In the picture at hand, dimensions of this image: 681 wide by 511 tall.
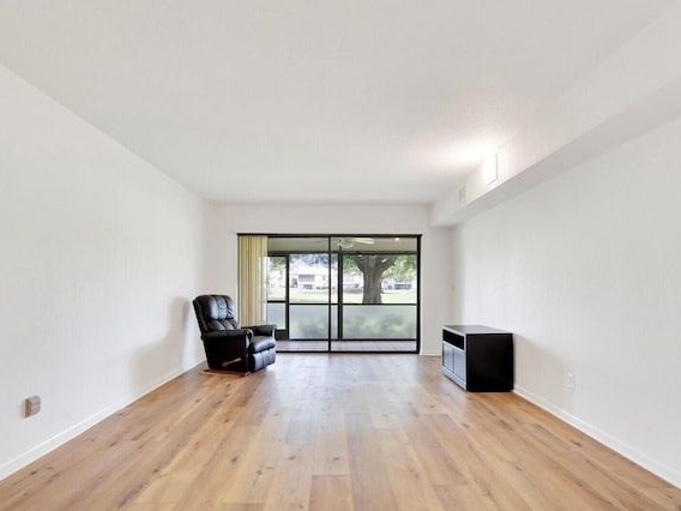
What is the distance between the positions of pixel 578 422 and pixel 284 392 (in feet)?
8.50

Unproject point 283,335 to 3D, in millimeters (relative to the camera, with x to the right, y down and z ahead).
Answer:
(-1038, 1444, 7468)

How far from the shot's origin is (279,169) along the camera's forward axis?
4.36 metres

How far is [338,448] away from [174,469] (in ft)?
3.41

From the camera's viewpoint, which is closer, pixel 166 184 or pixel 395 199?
pixel 166 184

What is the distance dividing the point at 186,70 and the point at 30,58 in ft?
2.68

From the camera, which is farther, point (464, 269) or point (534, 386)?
point (464, 269)

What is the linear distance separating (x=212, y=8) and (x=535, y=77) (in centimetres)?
180

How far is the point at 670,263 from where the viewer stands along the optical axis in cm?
239

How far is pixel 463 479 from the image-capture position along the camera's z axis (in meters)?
2.37

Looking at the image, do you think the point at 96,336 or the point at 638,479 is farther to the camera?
the point at 96,336

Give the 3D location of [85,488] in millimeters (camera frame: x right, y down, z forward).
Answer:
(-1388, 1269, 2220)

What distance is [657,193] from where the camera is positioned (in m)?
2.50

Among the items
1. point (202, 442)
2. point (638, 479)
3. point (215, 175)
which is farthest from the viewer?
point (215, 175)

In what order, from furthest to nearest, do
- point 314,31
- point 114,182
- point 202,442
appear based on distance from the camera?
point 114,182, point 202,442, point 314,31

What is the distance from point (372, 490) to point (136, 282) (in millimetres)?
2900

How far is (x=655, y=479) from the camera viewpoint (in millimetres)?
2360

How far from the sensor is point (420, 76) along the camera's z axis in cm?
240

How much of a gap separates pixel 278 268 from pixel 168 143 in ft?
13.3

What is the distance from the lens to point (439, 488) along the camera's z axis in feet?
7.38

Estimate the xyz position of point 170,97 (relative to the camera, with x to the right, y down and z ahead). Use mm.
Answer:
(-1101, -1022, 2653)

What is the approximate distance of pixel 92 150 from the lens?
320 centimetres

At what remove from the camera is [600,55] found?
2.20 meters
